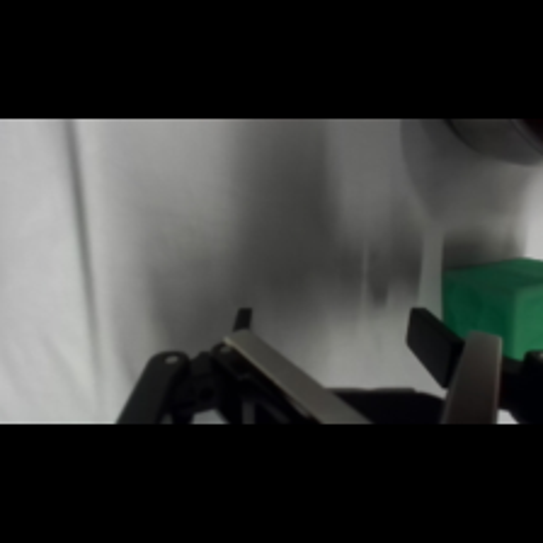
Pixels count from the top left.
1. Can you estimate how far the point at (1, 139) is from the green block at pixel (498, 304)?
27.1 centimeters
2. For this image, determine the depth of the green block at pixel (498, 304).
14.8 centimeters
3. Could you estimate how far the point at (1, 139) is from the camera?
15.5 centimeters
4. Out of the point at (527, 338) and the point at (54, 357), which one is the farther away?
the point at (54, 357)
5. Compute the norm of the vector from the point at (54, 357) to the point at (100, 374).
2.8 centimeters
